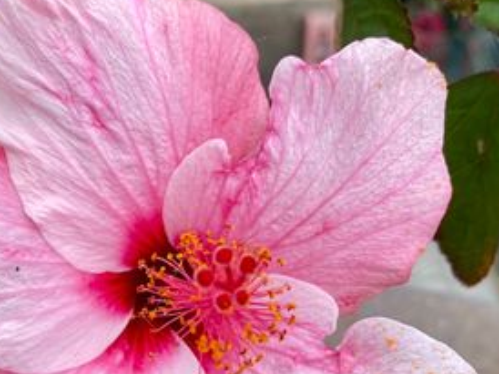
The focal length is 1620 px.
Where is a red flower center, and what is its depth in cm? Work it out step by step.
Position in the image: (215, 300)
Endpoints: (141, 261), (286, 332)
Size in pixels = sqrt((286 - 141)^2 + (332 - 261)^2) = 161 px
True size ≈ 3.9 cm
Distance from the camera = focal length * true size / size in pixels = 1620 * 3.9 / 161 = 39.2 cm
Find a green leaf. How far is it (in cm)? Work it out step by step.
Position in the image: (476, 172)
Endpoints: (468, 285), (485, 73)
Size in pixels = sqrt((485 - 468)^2 + (285 - 73)^2) = 213 px
True size ≈ 5.7 cm
Distance from the camera = focal length * true size / size in pixels = 1620 * 5.7 / 213 = 43.4 cm
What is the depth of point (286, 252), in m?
0.39
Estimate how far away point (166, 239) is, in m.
0.40
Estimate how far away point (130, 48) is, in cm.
37.1
